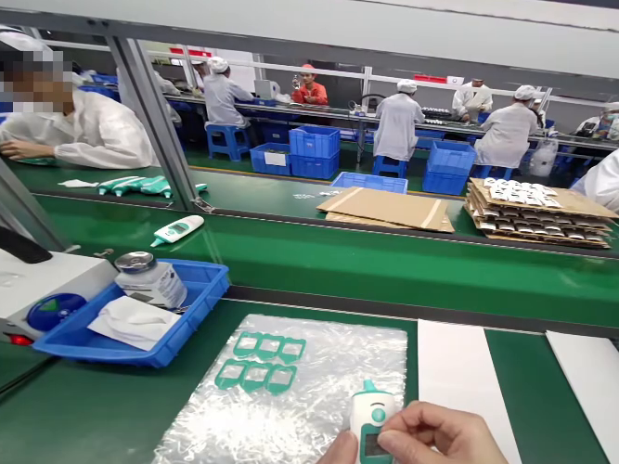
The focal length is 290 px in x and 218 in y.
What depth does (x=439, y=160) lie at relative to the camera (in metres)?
2.596

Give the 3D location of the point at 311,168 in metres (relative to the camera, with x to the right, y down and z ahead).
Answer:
(0.068, -0.861, 3.173)

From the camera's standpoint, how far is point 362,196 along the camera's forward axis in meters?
0.943

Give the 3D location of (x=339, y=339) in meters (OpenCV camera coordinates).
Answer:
(0.043, 0.203, 0.398)

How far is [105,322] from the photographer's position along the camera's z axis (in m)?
0.456

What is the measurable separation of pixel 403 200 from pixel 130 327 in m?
0.783

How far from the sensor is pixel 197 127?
15.804 feet

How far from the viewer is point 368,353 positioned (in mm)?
373

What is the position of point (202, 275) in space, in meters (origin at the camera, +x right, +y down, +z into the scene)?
(-0.168, 0.098, 0.533)

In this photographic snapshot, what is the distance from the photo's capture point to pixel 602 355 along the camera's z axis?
344 mm

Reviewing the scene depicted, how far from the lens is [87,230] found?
1.569 m

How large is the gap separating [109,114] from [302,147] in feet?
6.673

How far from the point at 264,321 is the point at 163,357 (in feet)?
0.419

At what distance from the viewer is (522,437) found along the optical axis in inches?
10.19

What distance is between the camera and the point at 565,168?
12.371 ft
